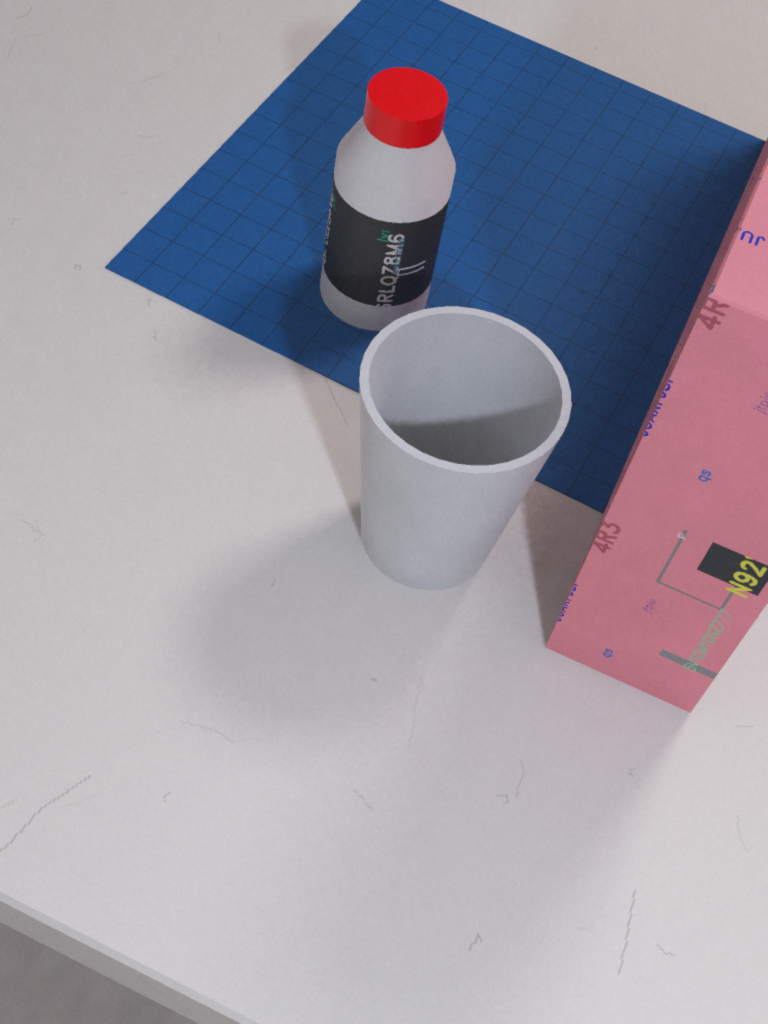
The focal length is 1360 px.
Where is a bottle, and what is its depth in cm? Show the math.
Pixel: (388, 202)
Edges: (361, 327), (415, 69)
Apparent size = √((415 − 361)² + (327 − 69)²) = 264 px
True size ≈ 10.9 cm
Distance from the camera = focal length × true size / apparent size = 1360 × 10.9 / 264 = 56.2 cm
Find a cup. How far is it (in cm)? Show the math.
Pixel: (457, 416)
Edges: (464, 307), (466, 580)
Apparent size = √((466 − 464)² + (580 − 307)²) = 273 px
True size ≈ 10.2 cm
Distance from the camera = focal length × true size / apparent size = 1360 × 10.2 / 273 = 50.8 cm
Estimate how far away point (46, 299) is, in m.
0.56
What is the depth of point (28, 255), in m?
0.57
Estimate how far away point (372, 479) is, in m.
0.46
